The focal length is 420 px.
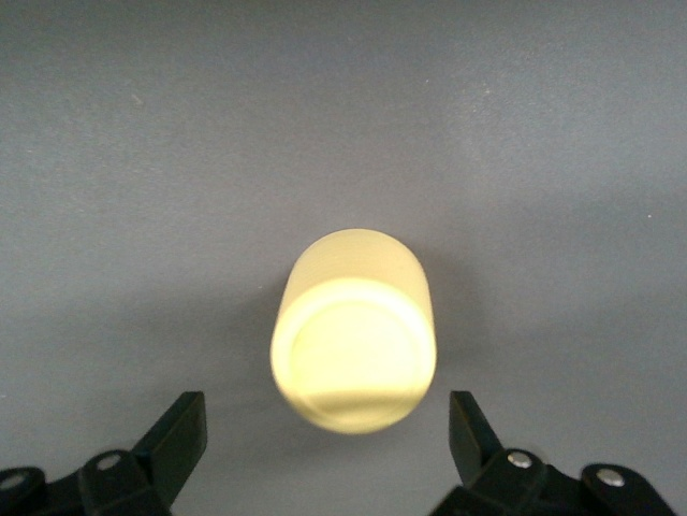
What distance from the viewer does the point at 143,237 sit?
0.215 meters

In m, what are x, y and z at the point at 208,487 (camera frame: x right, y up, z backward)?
(-0.079, -0.132, -0.238)

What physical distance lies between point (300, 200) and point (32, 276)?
0.148m

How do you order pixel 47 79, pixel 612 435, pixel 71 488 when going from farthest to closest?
pixel 612 435 > pixel 47 79 > pixel 71 488

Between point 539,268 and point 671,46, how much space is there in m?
0.125

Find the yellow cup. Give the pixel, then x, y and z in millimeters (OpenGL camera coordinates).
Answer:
[354,340], at (3, -27, -137)

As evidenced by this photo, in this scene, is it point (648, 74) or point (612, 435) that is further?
point (612, 435)

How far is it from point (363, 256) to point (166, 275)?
0.113m

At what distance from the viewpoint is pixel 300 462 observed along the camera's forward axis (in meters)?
0.236

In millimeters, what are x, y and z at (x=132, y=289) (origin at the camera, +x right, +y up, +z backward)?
(-114, -16, -220)

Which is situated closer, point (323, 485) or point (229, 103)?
point (229, 103)

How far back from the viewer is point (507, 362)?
22.8 centimetres

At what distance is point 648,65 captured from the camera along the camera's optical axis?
20.5cm

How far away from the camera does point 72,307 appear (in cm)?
22.1

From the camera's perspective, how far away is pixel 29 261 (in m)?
0.217

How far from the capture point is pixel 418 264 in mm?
203

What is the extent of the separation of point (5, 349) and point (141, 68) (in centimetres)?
16.8

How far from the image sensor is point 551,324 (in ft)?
0.739
